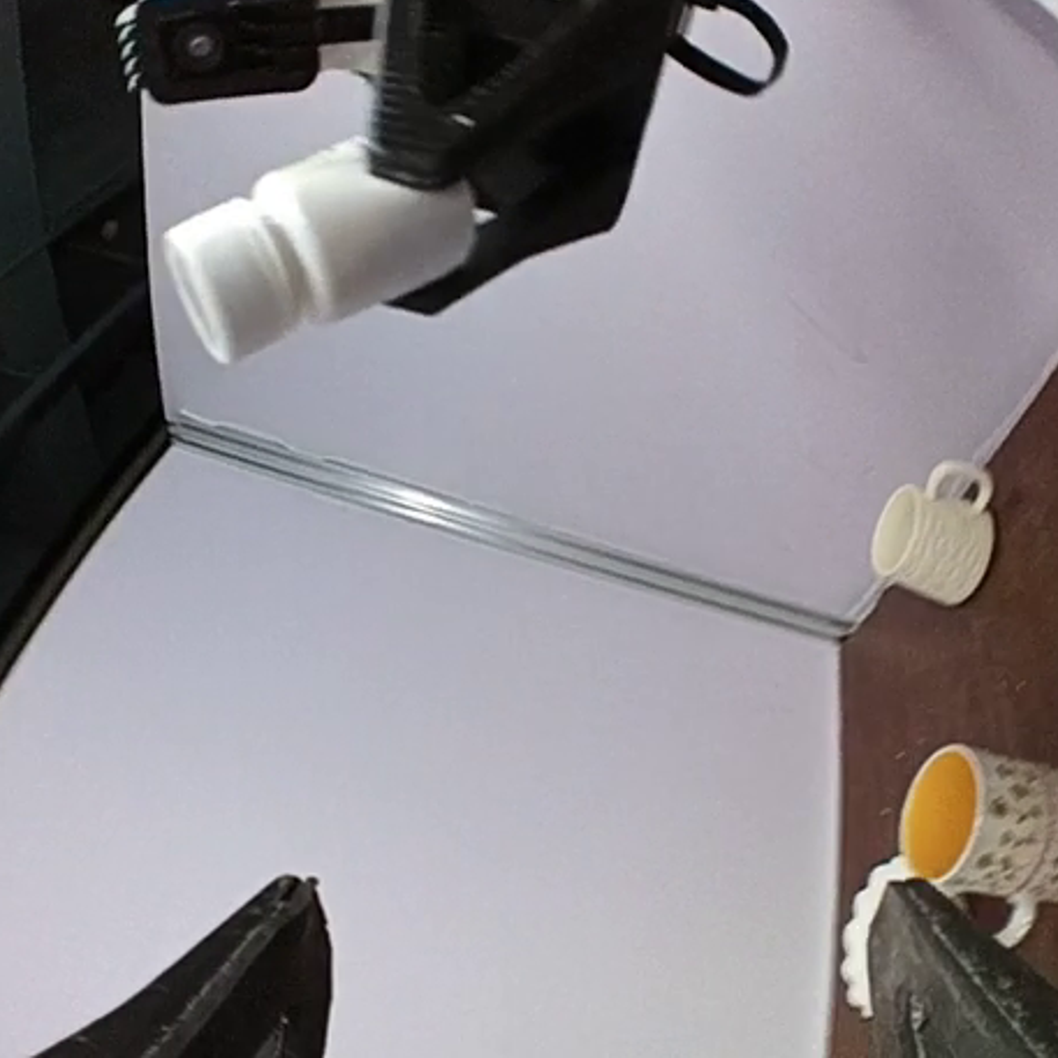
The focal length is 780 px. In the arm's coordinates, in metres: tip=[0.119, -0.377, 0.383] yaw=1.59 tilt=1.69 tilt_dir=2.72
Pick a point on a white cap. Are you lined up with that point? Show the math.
White cap: at (225, 258)
Where the gripper would land if lowered straight down: right of the image
Error right in the image: about 0.076 m (measured in the arm's xy plane; from this camera angle, the point appears left of the landing spot)
Error up in the image: about 0.014 m
Image right, in the arm's axes = (cos(yaw), sin(yaw)) = (cos(1.59), sin(1.59)) = (-0.019, 1.000)
Image up, in the arm's axes = (-sin(yaw), cos(yaw)) = (-1.000, -0.019)
Move = error right * image right + error up * image up = 0.076 * (-0.019, 1.000) + 0.014 * (-1.000, -0.019) = (-0.015, 0.076) m
New position = tip + move = (0.119, -0.377) + (-0.015, 0.076) = (0.104, -0.301) m
Length of the move = sqrt((-0.015)^2 + 0.076^2) = 0.077 m
Lined up (within 0.02 m)? 0.077 >= 0.02, so no
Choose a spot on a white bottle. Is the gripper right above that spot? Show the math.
White bottle: at (327, 241)
Where the gripper would land if lowered straight down: right of the image
Error right in the image: about 0.083 m (measured in the arm's xy plane; from this camera angle, the point appears left of the landing spot)
Error up in the image: about 0.017 m
Image right, in the arm's axes = (cos(yaw), sin(yaw)) = (cos(1.59), sin(1.59)) = (-0.019, 1.000)
Image up, in the arm's axes = (-sin(yaw), cos(yaw)) = (-1.000, -0.019)
Move = error right * image right + error up * image up = 0.083 * (-0.019, 1.000) + 0.017 * (-1.000, -0.019) = (-0.019, 0.083) m
New position = tip + move = (0.119, -0.377) + (-0.019, 0.083) = (0.100, -0.294) m
Length of the move = sqrt((-0.019)^2 + 0.083^2) = 0.085 m
Lined up (within 0.02 m)? 0.085 >= 0.02, so no
